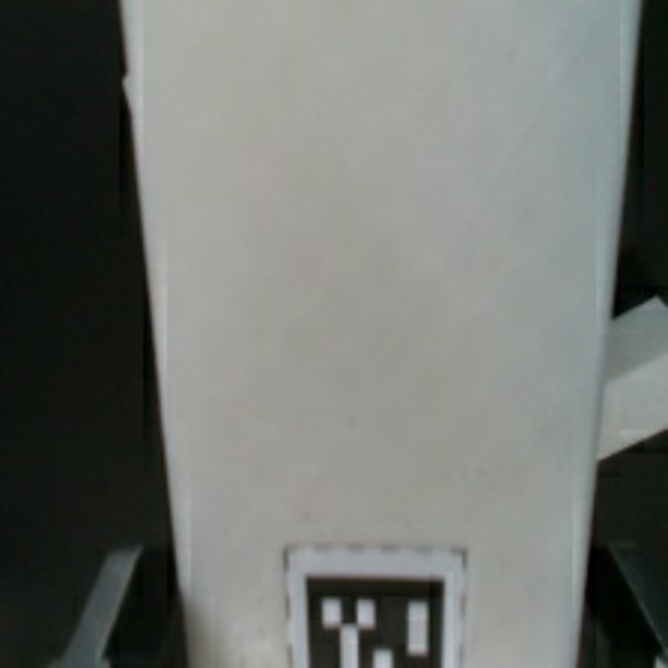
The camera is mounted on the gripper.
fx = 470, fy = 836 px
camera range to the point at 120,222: 24 centimetres
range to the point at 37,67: 22 centimetres
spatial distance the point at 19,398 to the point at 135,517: 7 centimetres
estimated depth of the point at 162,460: 26 centimetres
